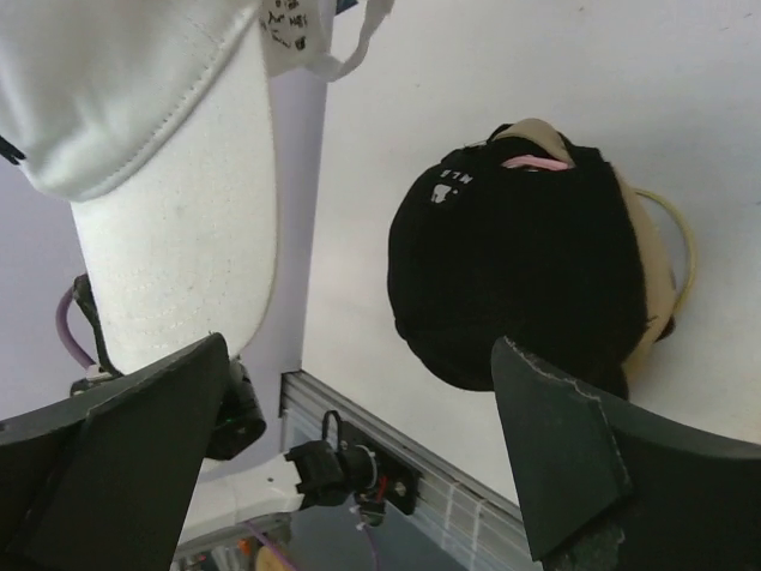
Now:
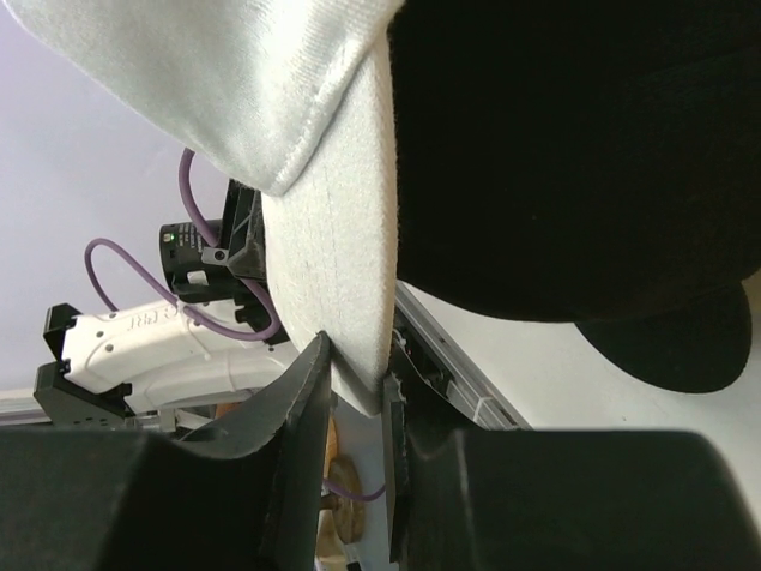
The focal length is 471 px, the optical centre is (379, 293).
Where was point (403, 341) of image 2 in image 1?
[372, 453]
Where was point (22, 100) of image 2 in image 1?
[0, 281]
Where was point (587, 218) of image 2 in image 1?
[573, 348]
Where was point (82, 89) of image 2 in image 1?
[60, 268]
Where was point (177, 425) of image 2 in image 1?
out of view
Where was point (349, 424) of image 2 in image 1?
[311, 554]
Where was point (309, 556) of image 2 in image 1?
on the gripper
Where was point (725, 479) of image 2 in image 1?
on the gripper
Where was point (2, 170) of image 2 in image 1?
out of view
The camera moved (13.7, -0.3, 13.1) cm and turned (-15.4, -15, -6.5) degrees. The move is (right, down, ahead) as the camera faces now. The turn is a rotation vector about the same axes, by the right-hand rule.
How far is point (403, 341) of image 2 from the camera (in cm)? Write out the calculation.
Match in image 1: (372, 453)
Lens distortion: small
With the camera's turn undone = (372, 453) rotated by (15.4, 15, 6.5) degrees = (484, 328)
Shift in x = 484 - 403 = 81 px
Pixels from centre = 484 - 379 = 105 px
Depth = (focal length × move right - pixels from centre × move ahead) / shift = (471 × 13.7 - 105 × 13.1) / 81 = (6452.7 - 1375.5) / 81 = 5077.2 / 81 = 62.7 cm
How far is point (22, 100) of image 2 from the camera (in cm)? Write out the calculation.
Match in image 1: (0, 281)
Lens distortion: small
With the camera's turn undone = (0, 281) rotated by (15.4, 15, 6.5) degrees = (168, 129)
Shift in x = 168 - 22 = 146 px
Pixels from centre = 168 - 379 = -211 px
Depth = (focal length × move right - pixels from centre × move ahead) / shift = (471 × 13.7 - (-211) × 13.1) / 146 = (6452.7 - (-2764.1)) / 146 = 9216.8 / 146 = 63.1 cm
